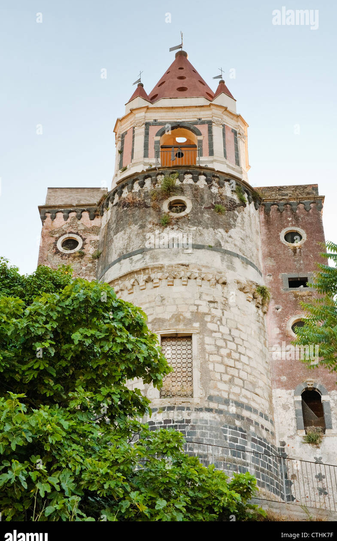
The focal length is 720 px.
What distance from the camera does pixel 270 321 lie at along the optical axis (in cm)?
2399

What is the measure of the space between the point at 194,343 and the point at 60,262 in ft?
23.4

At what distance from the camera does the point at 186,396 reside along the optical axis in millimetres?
20139

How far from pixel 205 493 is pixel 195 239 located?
10.1 m

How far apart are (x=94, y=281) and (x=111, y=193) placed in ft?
34.3

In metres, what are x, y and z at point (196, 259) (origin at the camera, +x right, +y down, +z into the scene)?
(0.87, -0.34, 22.29)

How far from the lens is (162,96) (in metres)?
27.8

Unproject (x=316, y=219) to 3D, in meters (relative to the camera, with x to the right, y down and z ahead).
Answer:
(5.36, -1.86, 26.13)

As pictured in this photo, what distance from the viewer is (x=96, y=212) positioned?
2698cm

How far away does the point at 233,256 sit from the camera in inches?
904

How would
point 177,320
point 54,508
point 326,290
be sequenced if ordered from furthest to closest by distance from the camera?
point 177,320 → point 326,290 → point 54,508

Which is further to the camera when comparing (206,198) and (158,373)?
(206,198)

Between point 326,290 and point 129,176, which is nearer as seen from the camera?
point 326,290

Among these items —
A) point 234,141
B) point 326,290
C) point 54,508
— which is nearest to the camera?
point 54,508

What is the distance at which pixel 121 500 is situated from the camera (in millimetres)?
13328

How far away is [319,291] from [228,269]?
4.75 m

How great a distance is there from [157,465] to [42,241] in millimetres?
14173

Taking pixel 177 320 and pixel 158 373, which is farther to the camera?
pixel 177 320

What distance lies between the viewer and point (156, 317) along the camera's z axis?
21.5m

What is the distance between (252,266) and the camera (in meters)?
23.5

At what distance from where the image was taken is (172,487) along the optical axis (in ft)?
44.9

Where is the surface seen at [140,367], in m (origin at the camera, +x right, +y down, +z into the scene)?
(-0.58, 1.97, 14.72)

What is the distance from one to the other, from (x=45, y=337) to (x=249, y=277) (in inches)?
405
